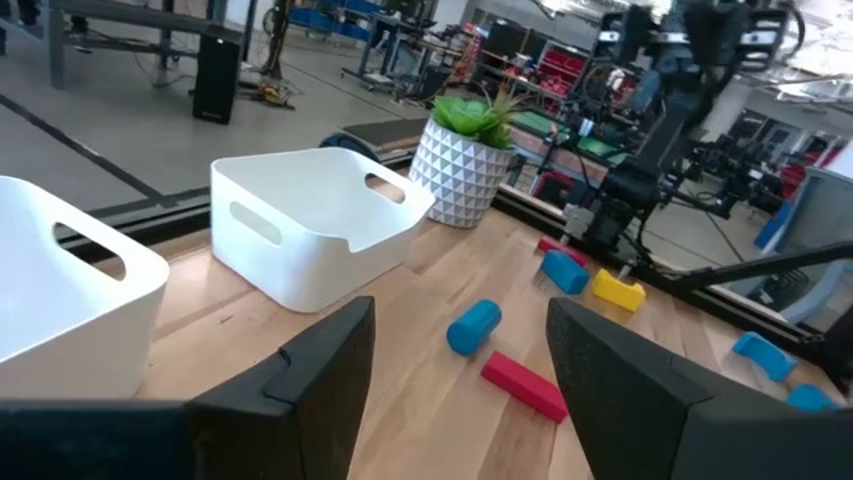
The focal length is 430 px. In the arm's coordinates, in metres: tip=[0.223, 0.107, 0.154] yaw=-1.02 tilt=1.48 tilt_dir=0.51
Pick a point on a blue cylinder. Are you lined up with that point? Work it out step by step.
Blue cylinder: at (469, 331)
Spot straight below the gripper: below the picture
Error right in the picture ≈ 0.078 m
Error up in the picture ≈ 0.215 m
Picture right, in the arm's axes = (cos(yaw), sin(yaw)) = (cos(-1.02), sin(-1.02)) = (0.523, -0.852)
Picture up, in the arm's axes = (-sin(yaw), cos(yaw)) = (0.852, 0.523)
Move = error right × picture right + error up × picture up = 0.078 × (0.523, -0.852) + 0.215 × (0.852, 0.523) = (0.224, 0.046) m
New position = tip + move = (0.223, 0.107) + (0.224, 0.046) = (0.447, 0.153) m
Length of the move = √(0.224² + 0.046²) = 0.229 m
Lined up (within 0.02 m)? 0.229 ≥ 0.02, so no
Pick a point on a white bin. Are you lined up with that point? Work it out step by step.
White bin: at (312, 234)
Spot straight below the gripper: below the picture
Error right in the picture ≈ -0.069 m
Error up in the picture ≈ 0.197 m
Picture right, in the arm's axes = (cos(yaw), sin(yaw)) = (cos(-1.02), sin(-1.02)) = (0.523, -0.852)
Picture up, in the arm's axes = (-sin(yaw), cos(yaw)) = (0.852, 0.523)
Move = error right × picture right + error up × picture up = -0.069 × (0.523, -0.852) + 0.197 × (0.852, 0.523) = (0.132, 0.162) m
New position = tip + move = (0.223, 0.107) + (0.132, 0.162) = (0.355, 0.269) m
Length of the move = √(0.132² + 0.162²) = 0.209 m
Lined up (within 0.02 m)? 0.209 ≥ 0.02, so no
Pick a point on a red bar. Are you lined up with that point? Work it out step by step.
Red bar: at (508, 374)
Spot straight below the gripper: below the picture
Error right in the picture ≈ 0.115 m
Error up in the picture ≈ 0.187 m
Picture right, in the arm's axes = (cos(yaw), sin(yaw)) = (cos(-1.02), sin(-1.02)) = (0.523, -0.852)
Picture up, in the arm's axes = (-sin(yaw), cos(yaw)) = (0.852, 0.523)
Move = error right × picture right + error up × picture up = 0.115 × (0.523, -0.852) + 0.187 × (0.852, 0.523) = (0.219, 0.000) m
New position = tip + move = (0.223, 0.107) + (0.219, 0.000) = (0.442, 0.107) m
Length of the move = √(0.219² + 0.000²) = 0.219 m
Lined up (within 0.02 m)? 0.219 ≥ 0.02, so no
